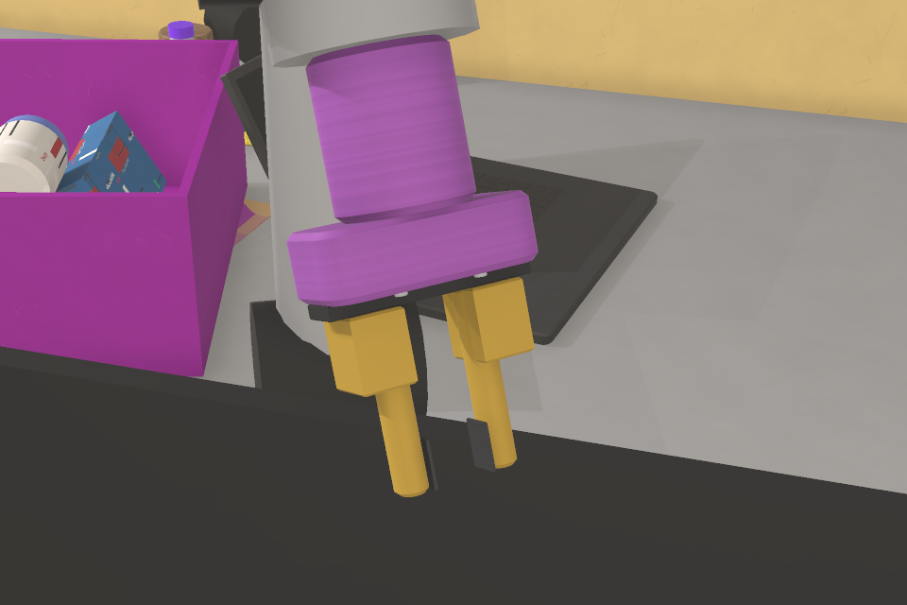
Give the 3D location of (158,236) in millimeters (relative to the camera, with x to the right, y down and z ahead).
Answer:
(-239, -53, 1021)

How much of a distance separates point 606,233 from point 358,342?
0.886m

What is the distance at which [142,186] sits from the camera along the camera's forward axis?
131.9 cm

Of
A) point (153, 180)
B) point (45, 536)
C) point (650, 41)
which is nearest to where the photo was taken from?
point (45, 536)

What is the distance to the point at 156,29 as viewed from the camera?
73.44 inches

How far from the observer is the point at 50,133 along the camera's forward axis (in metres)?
1.189

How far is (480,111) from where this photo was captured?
5.454 ft

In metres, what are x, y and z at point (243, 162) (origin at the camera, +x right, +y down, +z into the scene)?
(-0.232, -0.155, 1.395)

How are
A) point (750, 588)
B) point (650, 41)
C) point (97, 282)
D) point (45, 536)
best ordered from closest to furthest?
point (750, 588)
point (45, 536)
point (97, 282)
point (650, 41)

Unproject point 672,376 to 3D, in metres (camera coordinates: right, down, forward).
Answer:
(0.192, 0.065, 1.107)

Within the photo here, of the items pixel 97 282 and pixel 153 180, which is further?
pixel 153 180

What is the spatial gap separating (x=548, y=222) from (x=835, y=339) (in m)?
0.330

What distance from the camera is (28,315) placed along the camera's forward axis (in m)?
1.050

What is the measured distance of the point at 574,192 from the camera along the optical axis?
1414 millimetres

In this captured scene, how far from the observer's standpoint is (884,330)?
46.66 inches

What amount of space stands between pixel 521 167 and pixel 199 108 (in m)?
0.371

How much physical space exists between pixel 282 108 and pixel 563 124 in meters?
0.887

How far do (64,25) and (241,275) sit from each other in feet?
2.768

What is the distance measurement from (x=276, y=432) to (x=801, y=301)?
0.656 m

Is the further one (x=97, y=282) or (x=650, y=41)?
(x=650, y=41)

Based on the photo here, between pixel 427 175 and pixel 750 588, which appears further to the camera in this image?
pixel 750 588

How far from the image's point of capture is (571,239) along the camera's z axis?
131.1cm

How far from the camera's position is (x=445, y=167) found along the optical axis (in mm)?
465
